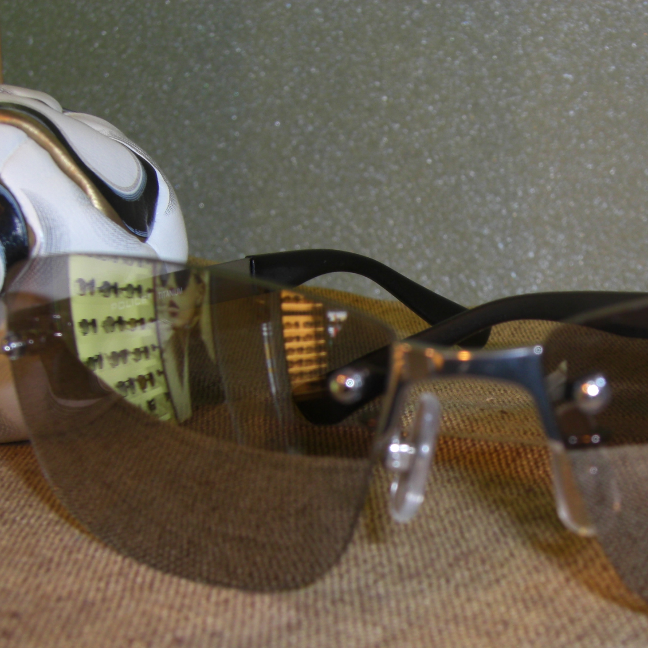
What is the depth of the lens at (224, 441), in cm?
15.4
